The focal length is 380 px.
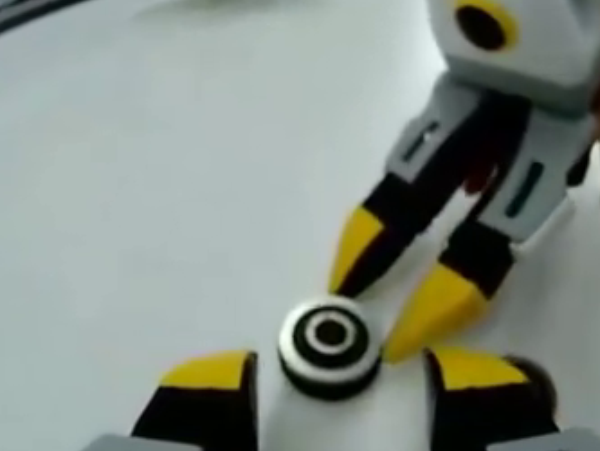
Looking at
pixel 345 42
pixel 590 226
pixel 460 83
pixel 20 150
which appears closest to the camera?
pixel 460 83

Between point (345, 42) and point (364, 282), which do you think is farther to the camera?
point (345, 42)

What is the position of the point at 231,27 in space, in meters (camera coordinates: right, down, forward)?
(-0.112, -0.300, 0.528)

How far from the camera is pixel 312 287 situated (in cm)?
19.3

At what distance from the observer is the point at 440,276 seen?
141 millimetres

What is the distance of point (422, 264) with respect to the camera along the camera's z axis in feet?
0.664

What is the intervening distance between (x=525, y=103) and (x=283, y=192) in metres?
0.155

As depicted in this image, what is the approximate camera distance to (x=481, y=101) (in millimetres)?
158

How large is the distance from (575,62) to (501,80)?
0.128ft

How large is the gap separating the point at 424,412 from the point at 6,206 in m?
0.301

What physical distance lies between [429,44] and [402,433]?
0.518 metres

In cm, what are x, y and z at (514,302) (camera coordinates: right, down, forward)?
(11.3, 4.5, 18.0)

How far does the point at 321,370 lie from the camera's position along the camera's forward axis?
0.463ft

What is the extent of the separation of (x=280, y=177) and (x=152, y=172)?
3.72 inches

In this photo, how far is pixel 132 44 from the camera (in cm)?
48.9

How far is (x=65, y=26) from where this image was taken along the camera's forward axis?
625 mm

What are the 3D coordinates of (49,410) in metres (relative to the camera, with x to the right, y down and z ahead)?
(-0.116, 0.089, 0.135)

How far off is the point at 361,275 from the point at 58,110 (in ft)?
1.166

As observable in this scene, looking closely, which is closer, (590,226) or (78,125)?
(590,226)

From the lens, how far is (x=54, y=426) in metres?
0.130

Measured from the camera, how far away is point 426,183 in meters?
0.168

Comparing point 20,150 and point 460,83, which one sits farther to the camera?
point 20,150

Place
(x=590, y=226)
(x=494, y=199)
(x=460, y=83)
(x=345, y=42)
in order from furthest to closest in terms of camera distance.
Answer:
(x=345, y=42), (x=590, y=226), (x=460, y=83), (x=494, y=199)
